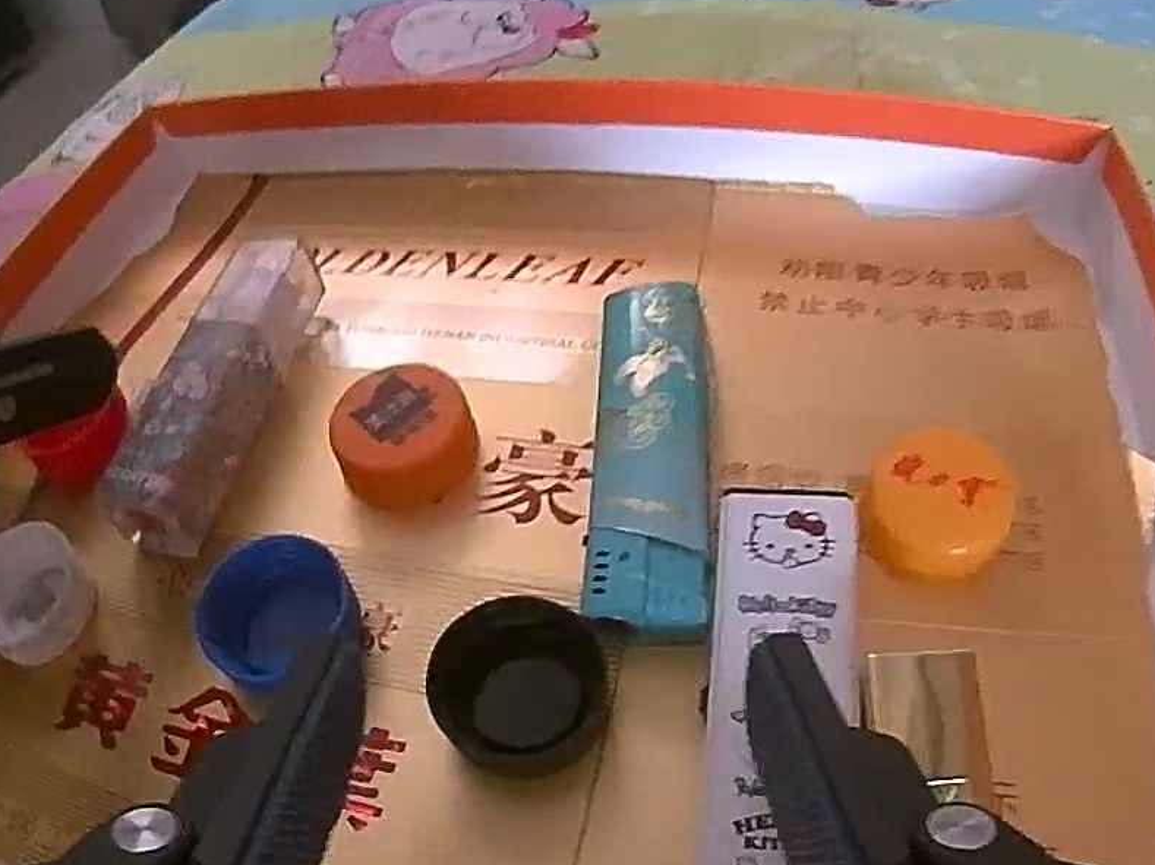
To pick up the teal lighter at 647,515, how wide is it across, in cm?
Around 2.2 cm, I'd say.
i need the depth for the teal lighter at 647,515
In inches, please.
Roughly 6.3 in from the viewpoint.
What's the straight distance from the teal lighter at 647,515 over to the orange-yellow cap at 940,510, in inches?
roughly 2.1 in
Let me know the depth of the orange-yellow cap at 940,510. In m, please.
0.154 m from the camera.
